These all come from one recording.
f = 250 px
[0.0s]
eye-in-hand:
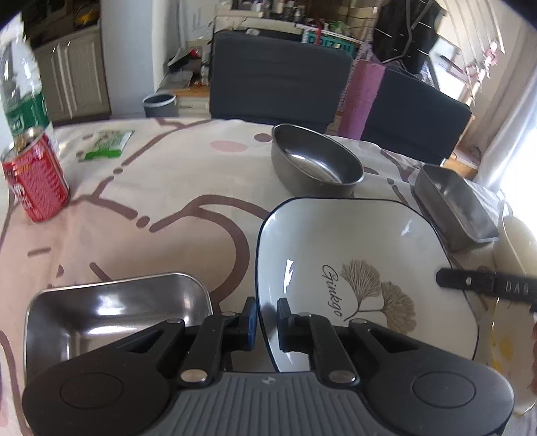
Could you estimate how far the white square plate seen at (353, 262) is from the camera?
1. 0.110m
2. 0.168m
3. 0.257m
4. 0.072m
2. 0.168m
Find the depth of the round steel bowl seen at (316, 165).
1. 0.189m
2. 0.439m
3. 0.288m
3. 0.288m
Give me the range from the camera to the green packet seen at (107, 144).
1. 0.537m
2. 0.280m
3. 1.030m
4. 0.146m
2. 0.280m
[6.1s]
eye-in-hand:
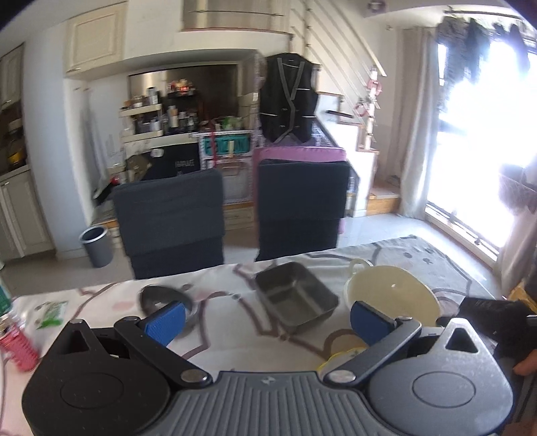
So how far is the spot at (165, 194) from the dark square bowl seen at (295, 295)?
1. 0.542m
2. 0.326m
1. 0.542m
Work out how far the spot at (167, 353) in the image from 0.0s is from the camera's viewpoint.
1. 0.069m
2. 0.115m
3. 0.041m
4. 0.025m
1. 0.069m
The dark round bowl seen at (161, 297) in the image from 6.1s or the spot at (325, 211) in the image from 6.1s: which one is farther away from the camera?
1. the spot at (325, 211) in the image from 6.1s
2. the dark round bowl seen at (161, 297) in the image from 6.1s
1. the spot at (325, 211) in the image from 6.1s
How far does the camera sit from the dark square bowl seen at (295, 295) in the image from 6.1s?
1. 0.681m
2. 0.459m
2. 0.459m
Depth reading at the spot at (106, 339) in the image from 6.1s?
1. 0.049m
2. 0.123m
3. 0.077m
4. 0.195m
3. 0.077m
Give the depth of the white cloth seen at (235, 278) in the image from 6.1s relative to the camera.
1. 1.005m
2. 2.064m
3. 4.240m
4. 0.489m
4. 0.489m
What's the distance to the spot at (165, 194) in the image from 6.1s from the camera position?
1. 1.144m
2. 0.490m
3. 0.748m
3. 0.748m
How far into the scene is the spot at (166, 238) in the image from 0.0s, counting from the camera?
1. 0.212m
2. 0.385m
1. 0.212m
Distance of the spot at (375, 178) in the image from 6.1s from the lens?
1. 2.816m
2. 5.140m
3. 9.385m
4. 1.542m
1. 2.816m
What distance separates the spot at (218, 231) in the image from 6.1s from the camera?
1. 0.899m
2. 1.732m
1. 0.899m
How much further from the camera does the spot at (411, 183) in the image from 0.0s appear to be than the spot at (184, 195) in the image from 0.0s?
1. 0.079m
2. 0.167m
1. 0.079m
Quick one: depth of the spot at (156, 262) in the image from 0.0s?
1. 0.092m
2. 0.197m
2. 0.197m
